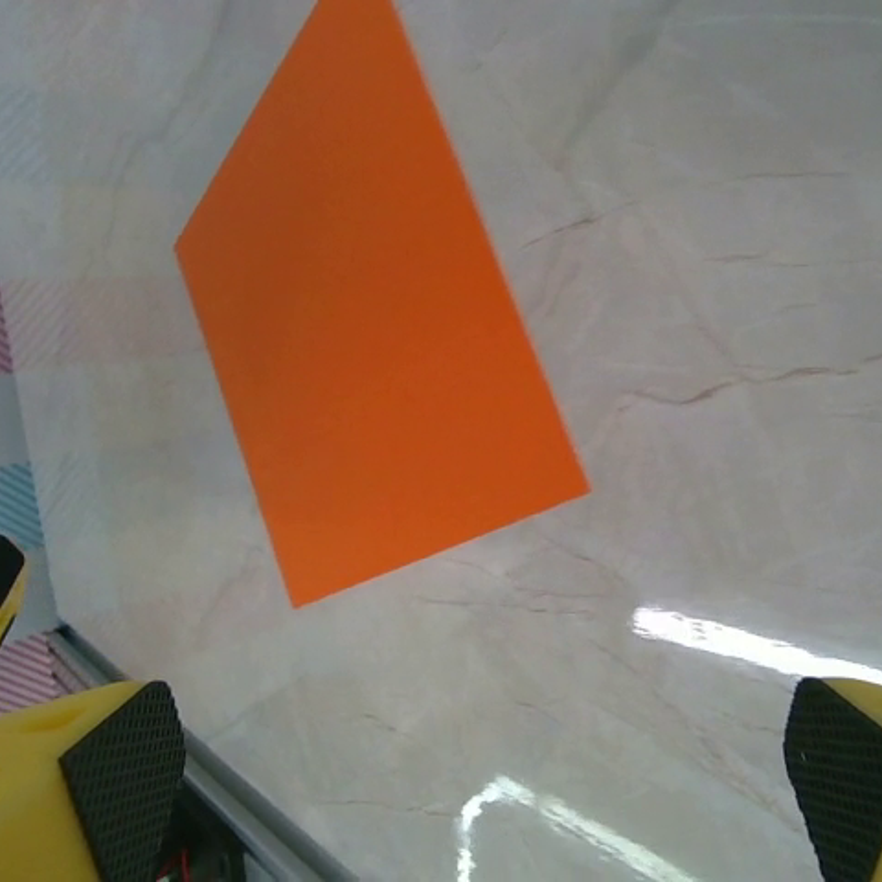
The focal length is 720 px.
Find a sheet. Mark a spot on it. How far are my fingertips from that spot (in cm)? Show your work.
Where the fingertips would meet: pixel (482, 715), depth ~ 9.3 cm
Sheet: pixel (370, 329), depth ~ 25.8 cm
Ahead = object depth - fingertip depth = 25.8 - 9.3 = 16.5 cm
Right of the fingertips ~ -3.7 cm
Down from the fingertips ~ -7.6 cm
Total distance = sqrt(ahead**2 + right**2 + down**2) = sqrt(16.5**2 + (-3.7)**2 + (-7.6)**2) = 18.5 cm
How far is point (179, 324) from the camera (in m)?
0.373
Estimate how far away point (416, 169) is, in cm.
22.7
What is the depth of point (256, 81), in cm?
28.2
